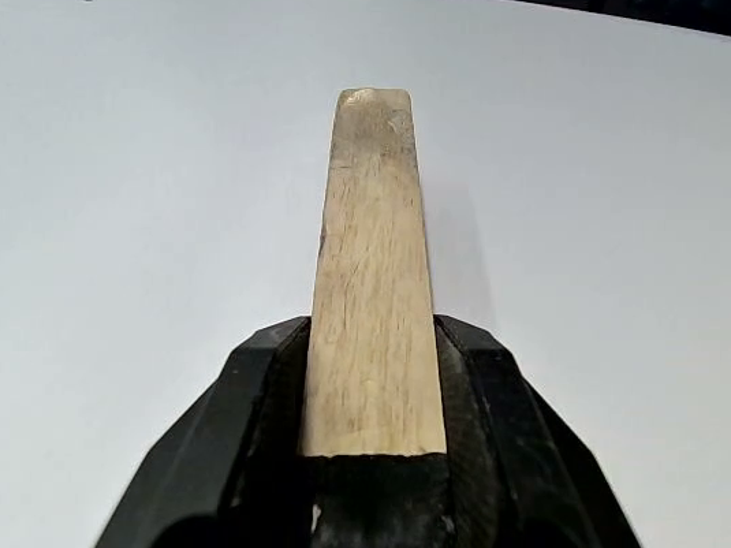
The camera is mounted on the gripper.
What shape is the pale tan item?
Long and rectangular

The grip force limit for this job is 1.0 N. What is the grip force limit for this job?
The grip force limit is 1.0 N.

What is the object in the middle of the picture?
It is a plain piece of light-coloured wood.

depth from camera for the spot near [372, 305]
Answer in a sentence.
Along the camera's viewing axis, the spot near [372, 305] is 96mm out.

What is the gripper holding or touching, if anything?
The gripper is holding a wooden block between its black jaws.

